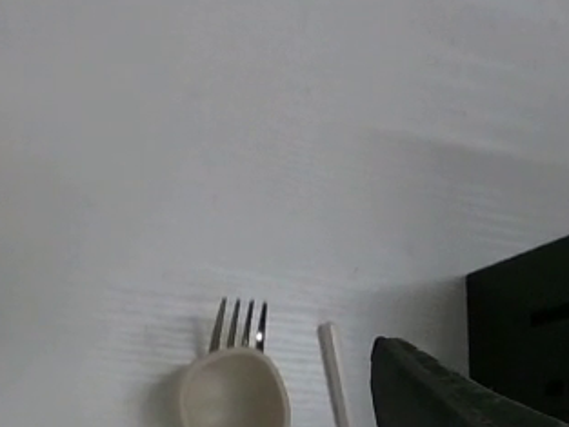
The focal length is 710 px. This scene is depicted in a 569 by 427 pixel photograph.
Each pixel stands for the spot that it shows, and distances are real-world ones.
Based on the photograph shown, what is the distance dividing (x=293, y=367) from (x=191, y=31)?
16.9 cm

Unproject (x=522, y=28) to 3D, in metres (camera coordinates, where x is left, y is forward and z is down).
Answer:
(-0.136, 0.440, -0.106)

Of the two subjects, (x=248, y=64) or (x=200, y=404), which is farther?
(x=248, y=64)

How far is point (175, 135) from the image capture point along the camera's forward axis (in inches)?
13.02

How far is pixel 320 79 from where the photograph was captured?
373mm

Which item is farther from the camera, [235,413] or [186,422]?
[235,413]

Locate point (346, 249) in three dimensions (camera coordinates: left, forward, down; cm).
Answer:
(-2.9, 34.7, 1.8)

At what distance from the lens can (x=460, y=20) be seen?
423mm

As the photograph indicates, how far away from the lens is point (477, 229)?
38.1 centimetres

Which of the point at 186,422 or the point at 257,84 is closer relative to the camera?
the point at 186,422

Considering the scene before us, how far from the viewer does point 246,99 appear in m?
0.352

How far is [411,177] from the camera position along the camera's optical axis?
0.375m

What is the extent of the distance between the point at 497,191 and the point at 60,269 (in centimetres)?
23.3

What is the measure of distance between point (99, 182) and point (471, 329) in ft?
0.630

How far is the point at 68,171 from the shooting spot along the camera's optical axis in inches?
12.01

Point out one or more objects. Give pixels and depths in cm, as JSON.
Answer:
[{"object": "cream spoon", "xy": [233, 409], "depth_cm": 29.0}]

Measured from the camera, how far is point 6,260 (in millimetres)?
282

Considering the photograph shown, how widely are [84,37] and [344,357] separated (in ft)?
0.625
